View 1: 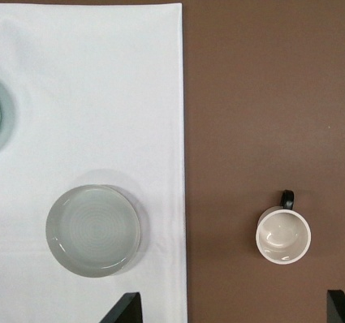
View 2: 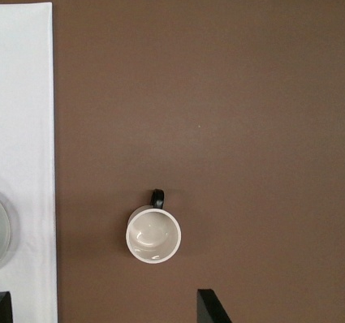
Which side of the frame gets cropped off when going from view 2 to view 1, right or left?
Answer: right
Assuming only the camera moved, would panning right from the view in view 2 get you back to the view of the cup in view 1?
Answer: no
